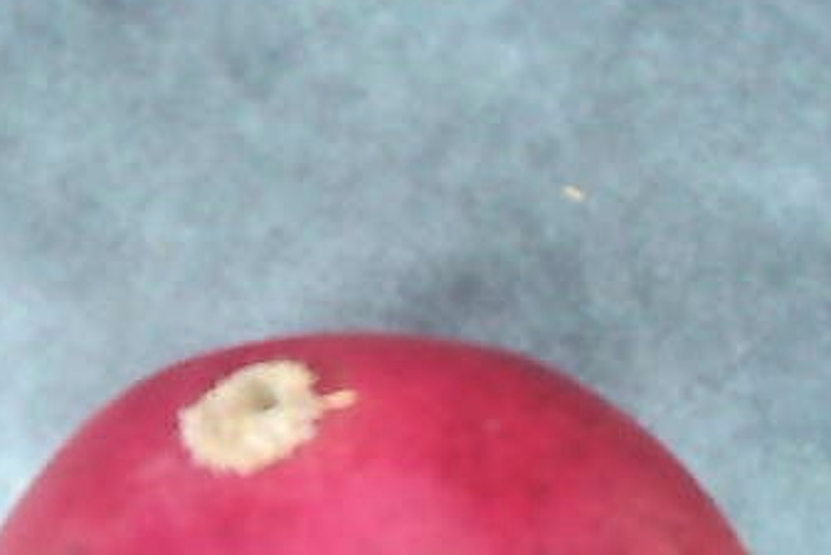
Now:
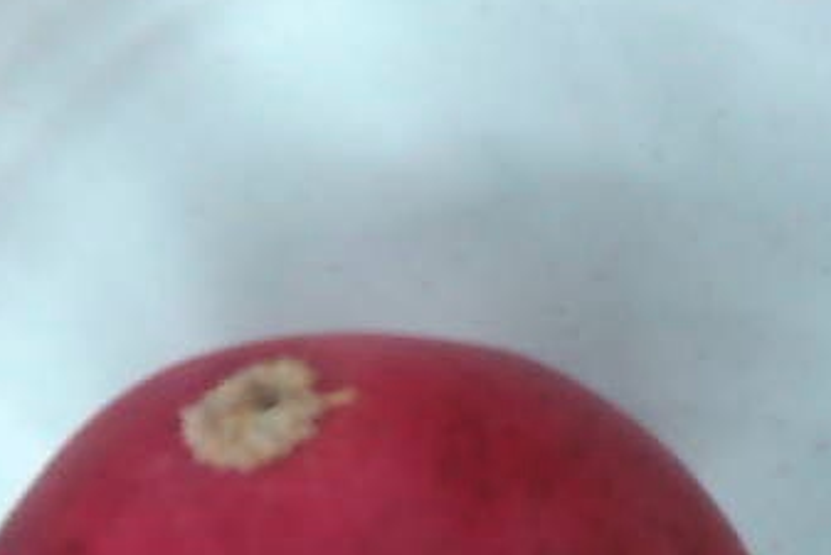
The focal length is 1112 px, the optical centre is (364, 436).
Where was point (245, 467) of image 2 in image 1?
moved
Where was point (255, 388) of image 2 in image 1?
moved
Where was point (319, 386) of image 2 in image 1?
moved
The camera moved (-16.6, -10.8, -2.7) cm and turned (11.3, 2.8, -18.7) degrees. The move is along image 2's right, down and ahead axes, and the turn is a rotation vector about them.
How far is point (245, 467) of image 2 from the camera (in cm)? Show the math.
Match in image 1: it moved, so can't triangulate
Depth by eye ≈ 8.1 cm
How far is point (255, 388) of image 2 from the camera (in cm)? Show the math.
Match in image 1: it moved, so can't triangulate
Depth by eye ≈ 8.6 cm
